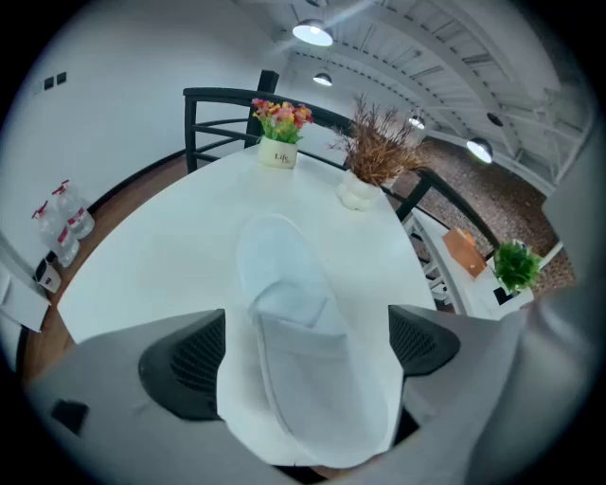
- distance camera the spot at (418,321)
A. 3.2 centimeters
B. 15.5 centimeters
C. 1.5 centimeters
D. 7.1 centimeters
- D. 7.1 centimeters
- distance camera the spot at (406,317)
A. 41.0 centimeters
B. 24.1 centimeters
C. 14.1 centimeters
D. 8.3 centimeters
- D. 8.3 centimeters
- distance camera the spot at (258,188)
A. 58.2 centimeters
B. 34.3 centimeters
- B. 34.3 centimeters
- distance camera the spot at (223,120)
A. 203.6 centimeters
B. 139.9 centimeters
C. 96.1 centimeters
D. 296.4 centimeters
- C. 96.1 centimeters
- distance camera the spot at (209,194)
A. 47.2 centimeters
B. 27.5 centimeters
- B. 27.5 centimeters
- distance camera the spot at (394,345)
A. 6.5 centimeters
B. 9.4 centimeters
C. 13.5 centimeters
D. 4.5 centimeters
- B. 9.4 centimeters
